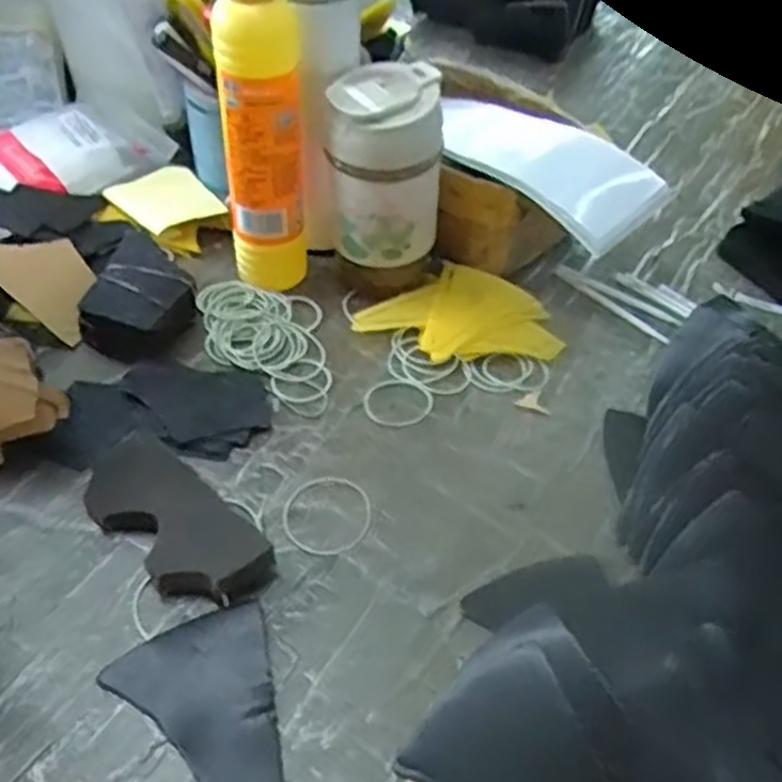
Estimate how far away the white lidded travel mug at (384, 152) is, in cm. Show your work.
Endpoints: (382, 62), (388, 270)
Real span ≈ 14.8 cm
Span in pixels = sqrt((388 - 382)^2 + (270 - 62)^2) = 208 px
Focal length ≈ 810 px
Depth = focal length * real span / span in pixels = 810 * 14.8 / 208 = 57.6 cm
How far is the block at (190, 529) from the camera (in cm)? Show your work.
Endpoints: (100, 456), (250, 594)
Real span ≈ 11.8 cm
Span in pixels = sqrt((250 - 100)^2 + (594 - 456)^2) = 204 px
Depth = focal length * real span / span in pixels = 810 * 11.8 / 204 = 46.9 cm
